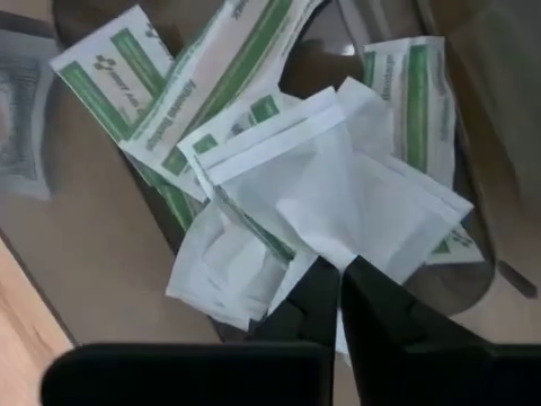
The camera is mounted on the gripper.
Query: What's the range from the camera to the white packet located at <327, 209>?
Result: The distance between the lens and the white packet located at <327, 209> is 11.1 centimeters.
Query: Compare the point at <77, 373> with the point at <477, 288>: which one is closer to the camera?
Result: Looking at the point at <77, 373> and the point at <477, 288>, what sits nearer the lens is the point at <77, 373>.
Query: Who is nearer to the camera, the point at <91, 68> or the point at <227, 327>?
Result: Measured from the camera, the closer of the point at <91, 68> and the point at <227, 327> is the point at <91, 68>.
Query: From the camera, how far is the point at <397, 132>?
Result: Seen from the camera, the point at <397, 132> lies at a depth of 11.8 centimeters.
Query: Estimate the camera's range to the point at <142, 226>.
Result: The point at <142, 226> has a depth from the camera of 15.2 centimeters.
Query: What's the spatial distance between the point at <77, 373> and the white packet located at <327, 209>?
Result: Going straight from the point at <77, 373> to the white packet located at <327, 209> covers 8.4 centimeters.
